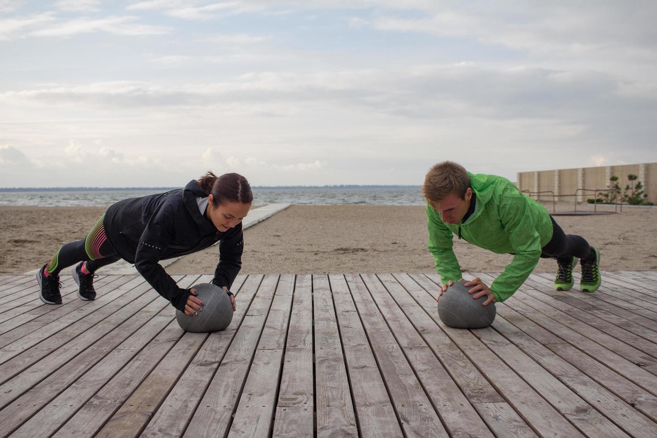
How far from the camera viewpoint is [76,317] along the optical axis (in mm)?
4430

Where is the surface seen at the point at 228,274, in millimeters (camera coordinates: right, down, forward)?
(-792, 436, 4293)

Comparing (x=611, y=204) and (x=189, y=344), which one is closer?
(x=189, y=344)

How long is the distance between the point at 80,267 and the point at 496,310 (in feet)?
12.4

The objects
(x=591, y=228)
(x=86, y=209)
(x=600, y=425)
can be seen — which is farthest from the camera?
(x=86, y=209)

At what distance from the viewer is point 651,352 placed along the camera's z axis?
3484mm

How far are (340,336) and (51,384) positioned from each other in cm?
184

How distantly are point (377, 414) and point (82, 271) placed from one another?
364cm

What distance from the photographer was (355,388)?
9.38 feet

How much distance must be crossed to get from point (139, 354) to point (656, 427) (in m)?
2.86

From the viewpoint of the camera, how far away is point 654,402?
8.75ft

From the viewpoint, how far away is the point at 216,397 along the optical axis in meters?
2.73

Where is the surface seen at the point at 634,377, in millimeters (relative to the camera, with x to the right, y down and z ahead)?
(1700, 879, 3018)

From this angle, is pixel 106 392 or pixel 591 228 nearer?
pixel 106 392

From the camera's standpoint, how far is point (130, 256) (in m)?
4.35

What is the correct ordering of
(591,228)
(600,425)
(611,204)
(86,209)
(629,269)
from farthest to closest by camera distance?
(86,209) > (611,204) > (591,228) > (629,269) > (600,425)

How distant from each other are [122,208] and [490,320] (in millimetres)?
3007

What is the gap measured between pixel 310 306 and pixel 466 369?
192 cm

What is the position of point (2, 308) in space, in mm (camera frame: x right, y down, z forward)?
(-2877, 786, 4793)

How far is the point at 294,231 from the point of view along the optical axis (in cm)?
1412

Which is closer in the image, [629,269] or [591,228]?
[629,269]

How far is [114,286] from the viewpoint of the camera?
19.1ft

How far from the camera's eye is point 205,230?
3.89 m
